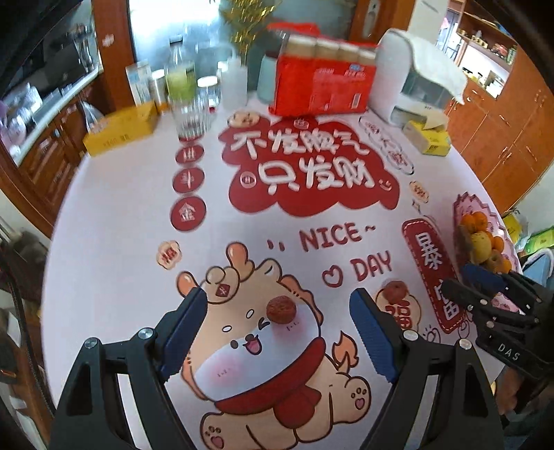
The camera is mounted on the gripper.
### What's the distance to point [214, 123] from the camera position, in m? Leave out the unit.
0.40

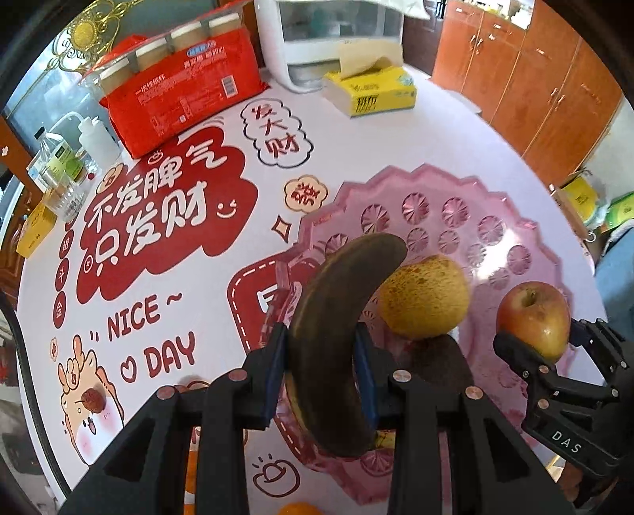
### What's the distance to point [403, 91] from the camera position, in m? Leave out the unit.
0.30

